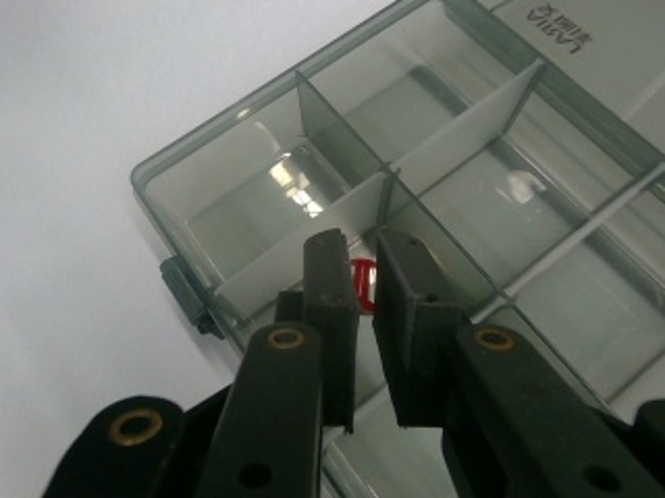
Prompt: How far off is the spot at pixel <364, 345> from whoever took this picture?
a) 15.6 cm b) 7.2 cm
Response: a) 15.6 cm

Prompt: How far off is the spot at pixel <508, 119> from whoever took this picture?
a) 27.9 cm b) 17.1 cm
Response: b) 17.1 cm

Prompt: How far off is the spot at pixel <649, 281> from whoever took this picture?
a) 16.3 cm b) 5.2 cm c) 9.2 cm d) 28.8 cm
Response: a) 16.3 cm

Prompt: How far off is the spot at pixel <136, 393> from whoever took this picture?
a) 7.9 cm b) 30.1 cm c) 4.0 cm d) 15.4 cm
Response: d) 15.4 cm

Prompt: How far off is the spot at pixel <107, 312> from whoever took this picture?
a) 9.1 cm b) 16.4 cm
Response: b) 16.4 cm

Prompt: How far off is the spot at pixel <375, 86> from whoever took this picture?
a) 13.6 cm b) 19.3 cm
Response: b) 19.3 cm

